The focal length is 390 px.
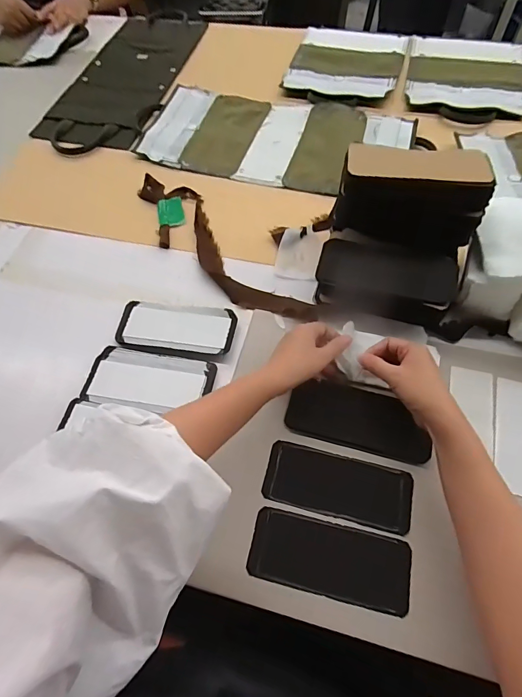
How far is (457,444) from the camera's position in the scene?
1.256 feet

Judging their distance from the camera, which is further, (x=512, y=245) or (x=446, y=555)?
(x=512, y=245)

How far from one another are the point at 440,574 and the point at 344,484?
217 mm

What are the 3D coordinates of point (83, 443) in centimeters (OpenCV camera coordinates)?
(-14.1, 7.6, 30.6)

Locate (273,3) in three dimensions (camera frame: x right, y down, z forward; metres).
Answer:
(0.065, -1.880, 2.201)

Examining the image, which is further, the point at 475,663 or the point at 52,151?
the point at 52,151

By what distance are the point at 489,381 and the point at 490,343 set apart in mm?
60

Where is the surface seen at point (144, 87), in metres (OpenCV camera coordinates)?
(-0.255, -0.568, 0.873)

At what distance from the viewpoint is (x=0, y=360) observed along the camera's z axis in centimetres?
52.5

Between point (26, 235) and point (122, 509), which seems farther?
point (26, 235)

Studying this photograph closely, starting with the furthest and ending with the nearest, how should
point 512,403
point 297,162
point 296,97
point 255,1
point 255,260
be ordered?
point 255,1, point 296,97, point 297,162, point 255,260, point 512,403

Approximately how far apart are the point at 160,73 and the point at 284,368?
0.823 metres

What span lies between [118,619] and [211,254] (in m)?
0.495

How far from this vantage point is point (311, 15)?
84.93 inches

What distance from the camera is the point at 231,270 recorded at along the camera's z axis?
2.031ft

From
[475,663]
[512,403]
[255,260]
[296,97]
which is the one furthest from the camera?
[296,97]

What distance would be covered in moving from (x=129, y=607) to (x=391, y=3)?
1.943m

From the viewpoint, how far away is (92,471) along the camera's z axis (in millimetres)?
295

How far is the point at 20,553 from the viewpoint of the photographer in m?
0.252

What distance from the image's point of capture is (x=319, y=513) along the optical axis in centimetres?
43.3

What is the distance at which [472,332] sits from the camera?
0.547 meters

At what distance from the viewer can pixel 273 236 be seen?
642mm

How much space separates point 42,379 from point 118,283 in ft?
0.605
